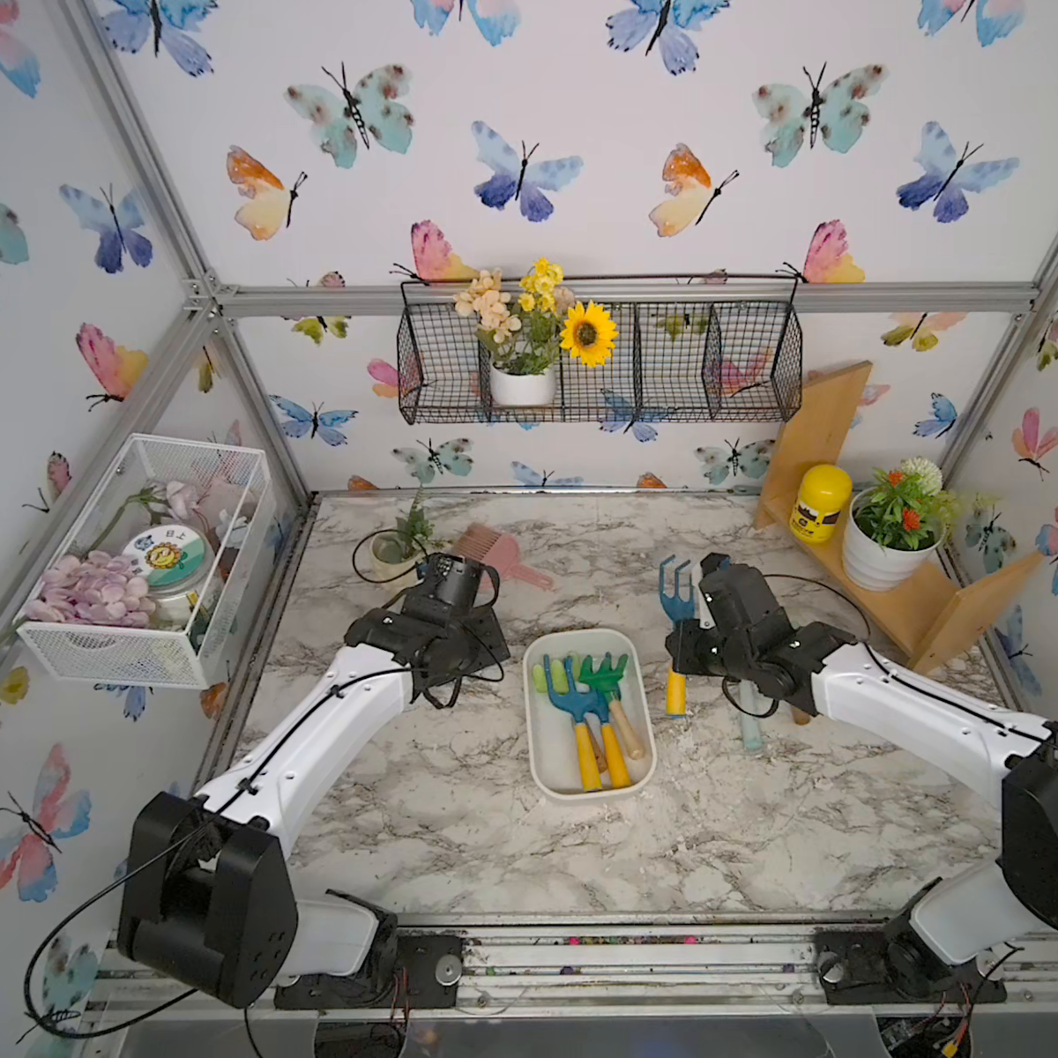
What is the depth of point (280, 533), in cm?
122.1
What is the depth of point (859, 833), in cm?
85.7
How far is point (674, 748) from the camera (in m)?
0.930
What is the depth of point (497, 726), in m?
0.950
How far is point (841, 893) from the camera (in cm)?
81.0
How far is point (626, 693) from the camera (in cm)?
97.3
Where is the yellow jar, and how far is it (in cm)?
(825, 488), 99.5 cm
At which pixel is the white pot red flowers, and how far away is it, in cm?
(895, 522), 88.5 cm
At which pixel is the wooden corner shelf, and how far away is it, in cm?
(920, 615), 96.6 cm
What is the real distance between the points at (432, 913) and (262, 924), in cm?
43.0
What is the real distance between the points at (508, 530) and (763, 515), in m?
0.447
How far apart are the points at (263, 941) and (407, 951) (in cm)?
39.6
